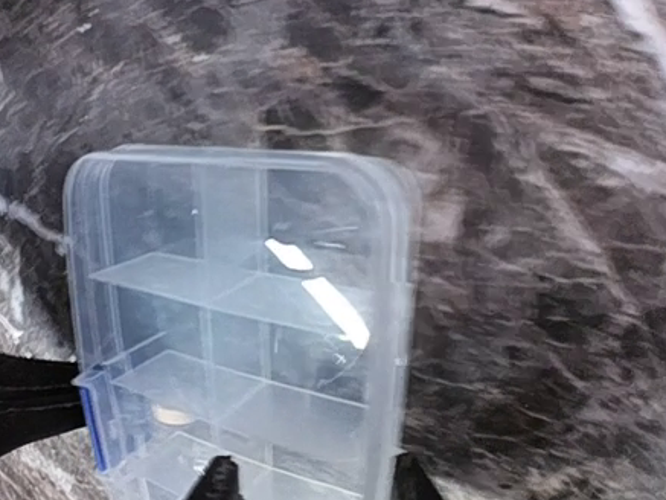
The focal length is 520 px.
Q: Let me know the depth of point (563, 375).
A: 8.5 cm
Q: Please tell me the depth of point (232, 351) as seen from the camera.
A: 10.8 cm
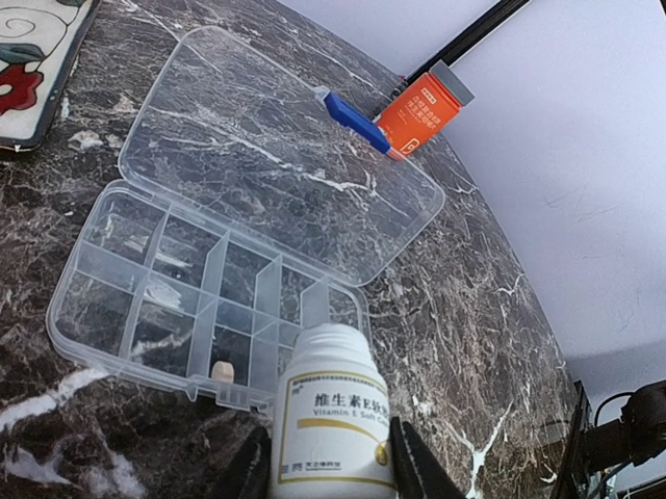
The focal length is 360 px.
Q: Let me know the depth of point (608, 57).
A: 46.2 cm
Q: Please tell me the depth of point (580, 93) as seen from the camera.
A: 51.3 cm
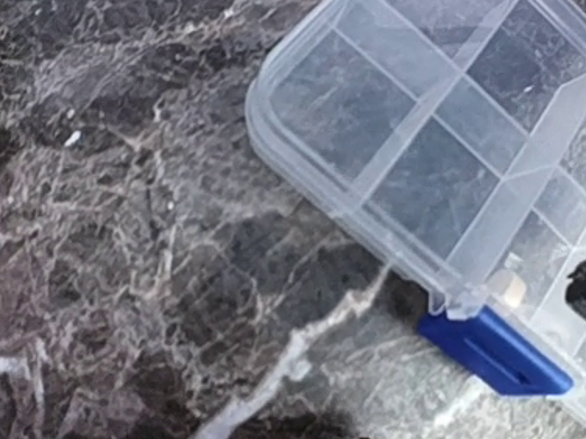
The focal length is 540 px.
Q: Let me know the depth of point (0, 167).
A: 9.3 cm
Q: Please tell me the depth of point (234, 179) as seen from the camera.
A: 10.1 cm
